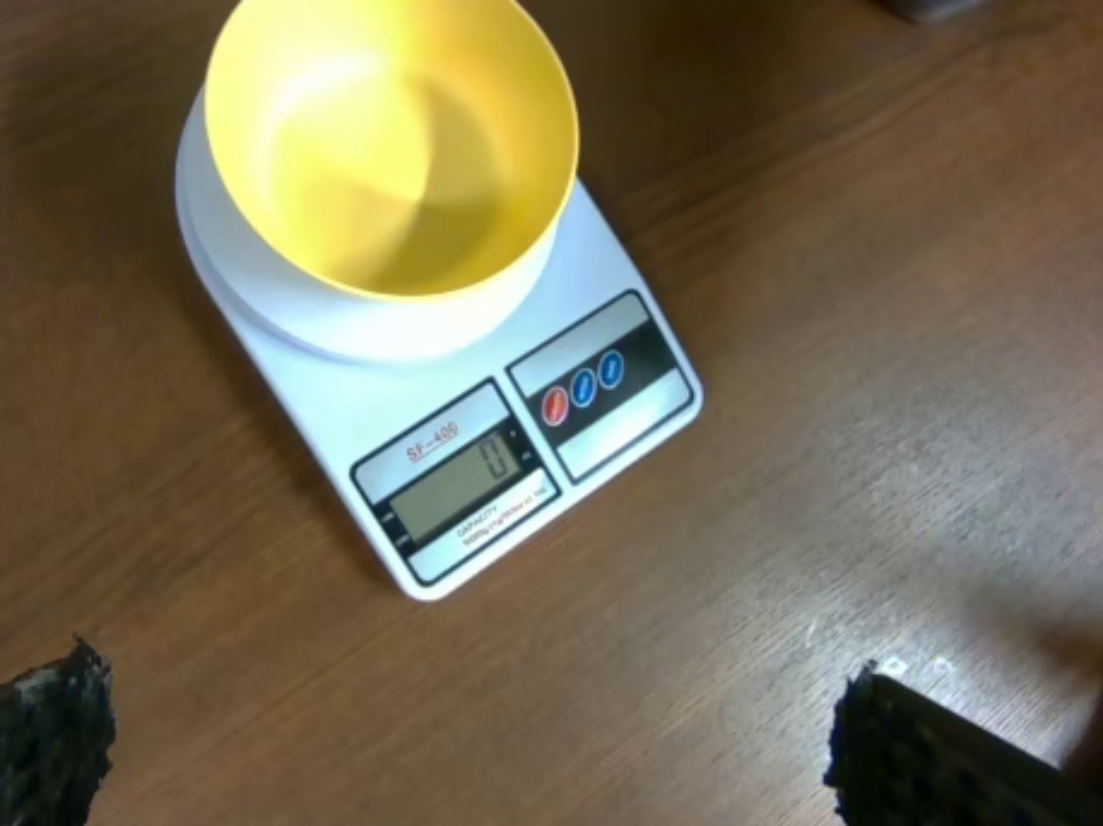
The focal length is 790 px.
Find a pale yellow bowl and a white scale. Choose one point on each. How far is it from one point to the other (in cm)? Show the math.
Pale yellow bowl: pixel (396, 131), depth ≈ 29.3 cm
White scale: pixel (466, 441), depth ≈ 30.7 cm
Gap in the image plane ≈ 11.9 cm
Depth gap = 30.7 - 29.3 = 1.4 cm
Straight-line distance = √(gap in the image plane² + depth gap²) = √(11.9² + 1.4²) = 12.0 cm
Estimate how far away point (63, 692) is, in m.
0.085
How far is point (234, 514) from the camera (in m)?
0.306
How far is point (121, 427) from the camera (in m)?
0.300
